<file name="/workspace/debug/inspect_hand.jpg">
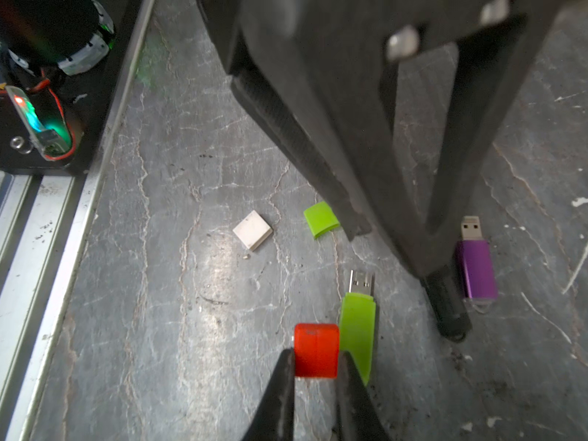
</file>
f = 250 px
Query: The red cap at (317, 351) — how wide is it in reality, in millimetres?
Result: Looks like 17 mm.
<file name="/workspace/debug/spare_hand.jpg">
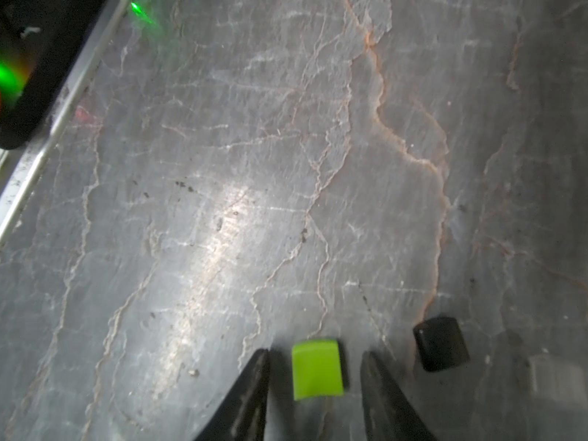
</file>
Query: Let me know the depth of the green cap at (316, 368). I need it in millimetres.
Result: About 91 mm from the camera.
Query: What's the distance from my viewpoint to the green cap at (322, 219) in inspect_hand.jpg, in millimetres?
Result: Close to 150 mm.
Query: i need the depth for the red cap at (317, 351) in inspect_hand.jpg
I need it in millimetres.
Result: 91 mm from the camera.
